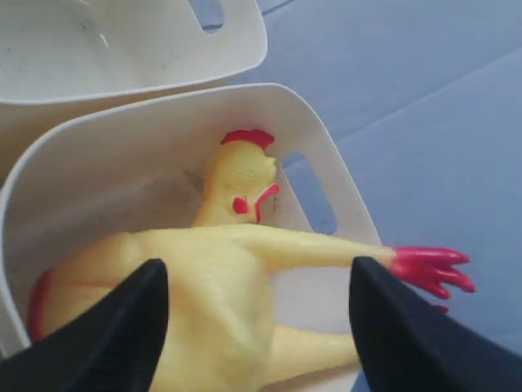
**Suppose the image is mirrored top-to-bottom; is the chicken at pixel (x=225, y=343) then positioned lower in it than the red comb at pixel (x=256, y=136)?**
no

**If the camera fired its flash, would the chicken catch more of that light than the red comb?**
yes

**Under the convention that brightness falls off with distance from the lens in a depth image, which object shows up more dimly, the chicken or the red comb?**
the red comb

